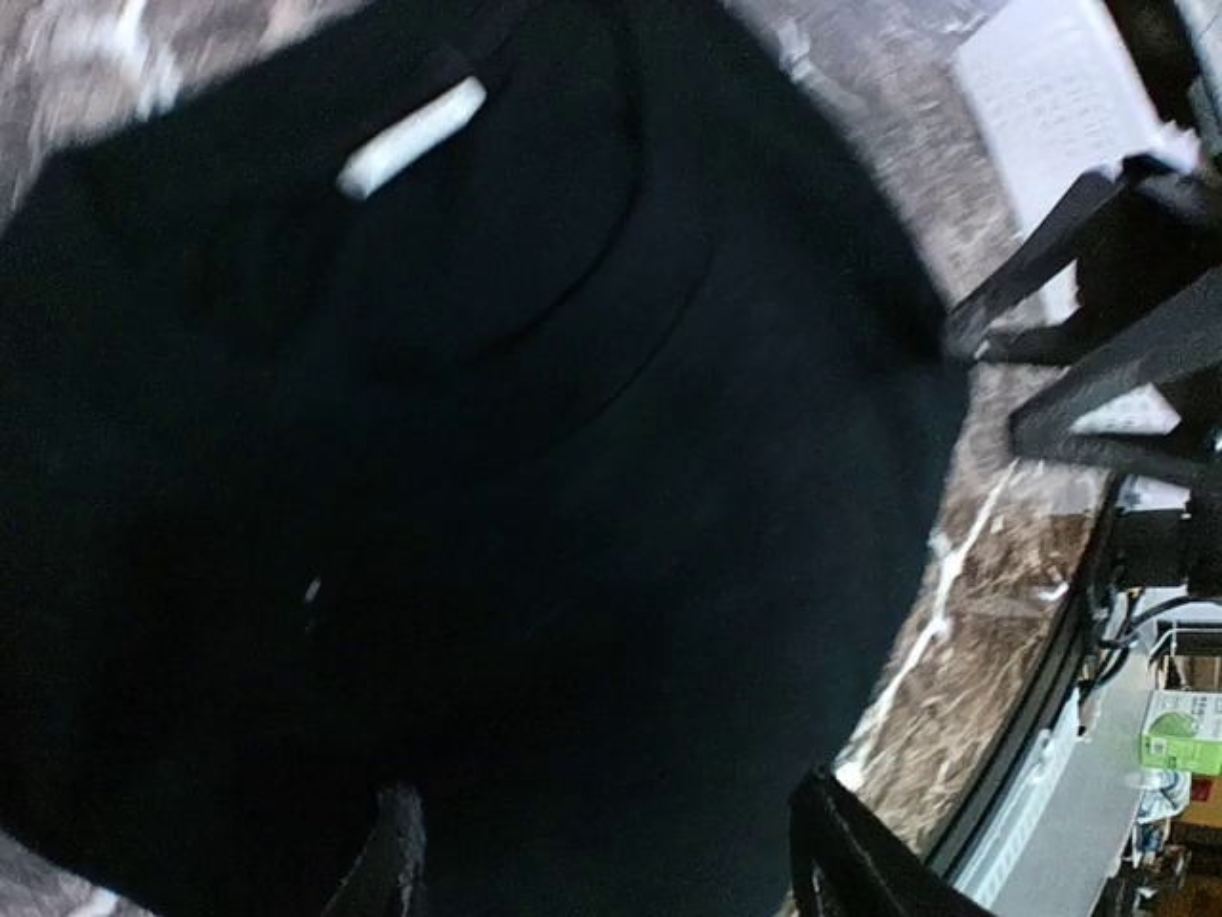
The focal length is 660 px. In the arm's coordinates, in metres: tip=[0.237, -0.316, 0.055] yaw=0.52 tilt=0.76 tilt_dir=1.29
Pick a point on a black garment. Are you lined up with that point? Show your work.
Black garment: pixel (503, 486)
Spot straight below the gripper: (505, 744)
Error right in the picture ≈ 0.000 m
Error up in the picture ≈ 0.052 m
Picture right, in the arm's axes = (cos(yaw), sin(yaw)) = (cos(0.52), sin(0.52)) = (0.868, 0.497)
Picture up, in the arm's axes = (-sin(yaw), cos(yaw)) = (-0.497, 0.868)
Move = error right × picture right + error up × picture up = 0.000 × (0.868, 0.497) + 0.052 × (-0.497, 0.868) = (-0.026, 0.045) m
Target = tip + move = (0.237, -0.316) + (-0.026, 0.045) = (0.211, -0.271) m
Length of the move = √((-0.026)² + 0.045²) = 0.052 m
Lined up (within 0.02 m)? 0.052 ≥ 0.02, so no
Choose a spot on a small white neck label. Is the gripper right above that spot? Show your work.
Small white neck label: pixel (430, 125)
Spot straight below the gripper: (505, 744)
Error right in the picture ≈ -0.020 m
Error up in the picture ≈ 0.124 m
Picture right, in the arm's axes = (cos(yaw), sin(yaw)) = (cos(0.52), sin(0.52)) = (0.868, 0.497)
Picture up, in the arm's axes = (-sin(yaw), cos(yaw)) = (-0.497, 0.868)
Move = error right × picture right + error up × picture up = -0.020 × (0.868, 0.497) + 0.124 × (-0.497, 0.868) = (-0.079, 0.098) m
Target = tip + move = (0.237, -0.316) + (-0.079, 0.098) = (0.158, -0.218) m
Length of the move = √((-0.079)² + 0.098²) = 0.126 m
Lined up (within 0.02 m)? 0.126 ≥ 0.02, so no
